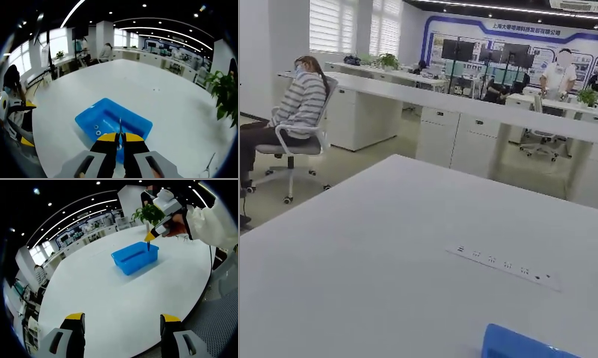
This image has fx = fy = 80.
[INFO] point x=103, y=93 depth (feet): 1.2
[INFO] estimated depth of point x=125, y=48 (feet): 17.0
[INFO] lens-to-point x=106, y=71 distance (feet): 2.0
[INFO] depth reading for the blue container at x=112, y=120 (feet): 0.8
[INFO] point x=174, y=45 distance from the blue container at x=112, y=120 (feet): 20.2
[INFO] point x=174, y=45 vs point x=80, y=63 closest: point x=80, y=63
